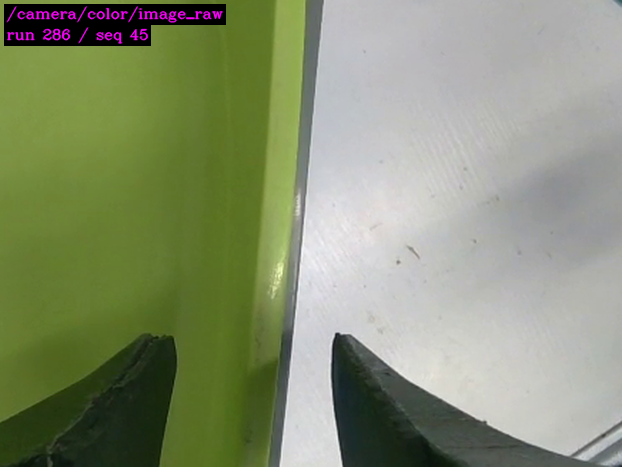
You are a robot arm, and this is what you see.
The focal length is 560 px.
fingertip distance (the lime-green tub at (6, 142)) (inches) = 5.1
